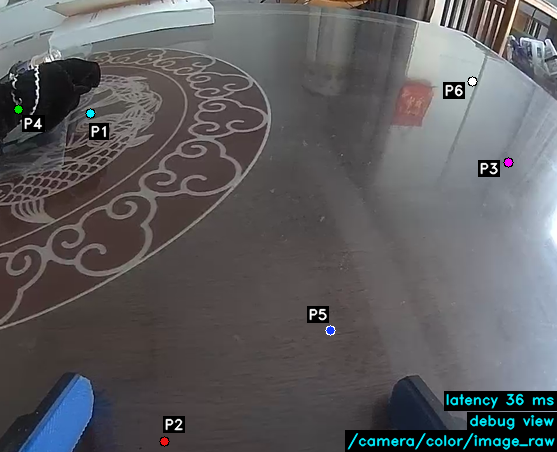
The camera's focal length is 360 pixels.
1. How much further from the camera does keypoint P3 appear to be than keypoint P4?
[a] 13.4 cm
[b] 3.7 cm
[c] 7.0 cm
[c]
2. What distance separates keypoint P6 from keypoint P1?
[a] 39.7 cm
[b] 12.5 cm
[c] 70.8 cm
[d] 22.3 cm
[a]
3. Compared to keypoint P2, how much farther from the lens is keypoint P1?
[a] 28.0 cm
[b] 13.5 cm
[b]
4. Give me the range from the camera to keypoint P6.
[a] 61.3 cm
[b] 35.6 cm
[b]
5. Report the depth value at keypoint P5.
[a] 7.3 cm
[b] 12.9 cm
[b]
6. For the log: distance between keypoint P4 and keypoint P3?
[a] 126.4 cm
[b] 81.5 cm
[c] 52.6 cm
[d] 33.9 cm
[d]
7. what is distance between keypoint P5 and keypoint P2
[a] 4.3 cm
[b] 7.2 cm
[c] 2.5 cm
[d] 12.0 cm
[b]
